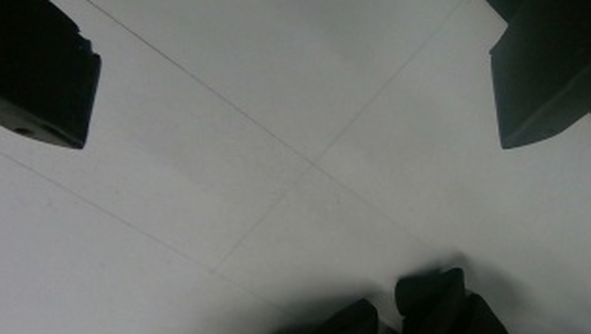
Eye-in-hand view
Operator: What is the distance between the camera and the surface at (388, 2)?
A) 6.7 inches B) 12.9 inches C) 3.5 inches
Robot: A
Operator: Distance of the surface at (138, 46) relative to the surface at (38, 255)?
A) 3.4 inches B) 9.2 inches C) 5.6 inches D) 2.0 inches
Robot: C
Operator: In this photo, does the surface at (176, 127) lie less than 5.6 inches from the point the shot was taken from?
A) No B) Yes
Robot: A
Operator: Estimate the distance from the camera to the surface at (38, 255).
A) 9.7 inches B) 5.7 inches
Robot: A
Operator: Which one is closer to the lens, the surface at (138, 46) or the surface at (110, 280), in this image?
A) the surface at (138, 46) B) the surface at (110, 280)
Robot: A
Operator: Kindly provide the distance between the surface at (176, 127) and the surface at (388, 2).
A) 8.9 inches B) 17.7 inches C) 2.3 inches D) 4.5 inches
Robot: D
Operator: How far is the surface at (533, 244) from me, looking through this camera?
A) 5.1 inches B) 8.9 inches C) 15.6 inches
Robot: B
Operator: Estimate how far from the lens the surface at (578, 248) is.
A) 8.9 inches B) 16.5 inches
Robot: A
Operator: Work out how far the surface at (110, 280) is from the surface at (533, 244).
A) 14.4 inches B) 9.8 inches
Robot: B
